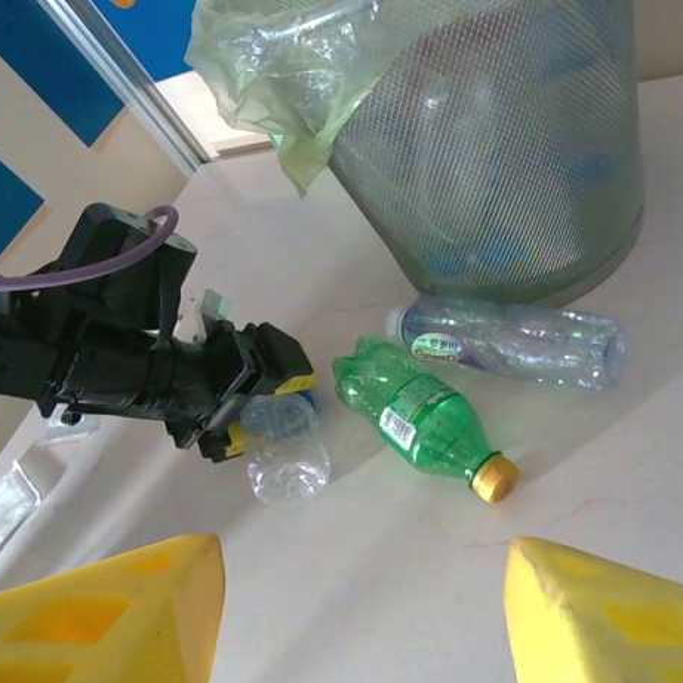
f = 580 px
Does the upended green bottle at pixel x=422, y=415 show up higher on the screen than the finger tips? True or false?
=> true
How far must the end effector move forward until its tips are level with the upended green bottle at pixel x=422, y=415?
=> 26.7 cm
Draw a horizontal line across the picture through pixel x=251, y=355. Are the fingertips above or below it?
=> below
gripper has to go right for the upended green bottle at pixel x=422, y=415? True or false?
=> true
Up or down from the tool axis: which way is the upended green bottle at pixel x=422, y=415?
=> down
